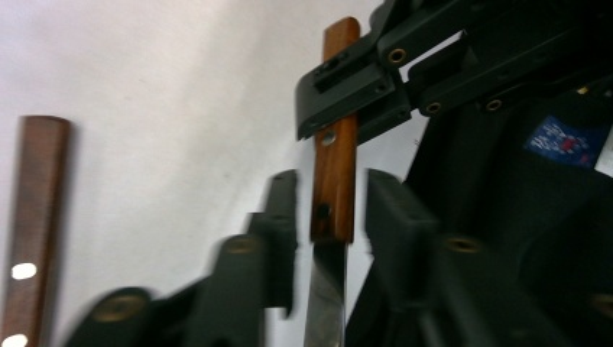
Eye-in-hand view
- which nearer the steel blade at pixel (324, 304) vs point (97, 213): the steel blade at pixel (324, 304)
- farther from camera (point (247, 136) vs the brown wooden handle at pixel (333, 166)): point (247, 136)
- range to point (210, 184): 14.9 centimeters
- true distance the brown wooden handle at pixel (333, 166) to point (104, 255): 11.2 centimeters
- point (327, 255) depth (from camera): 9.0 centimeters
